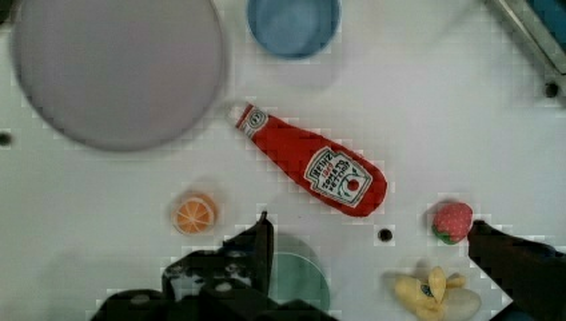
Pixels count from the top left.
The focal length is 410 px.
The length of the ketchup at (325,167) is about eight inches.
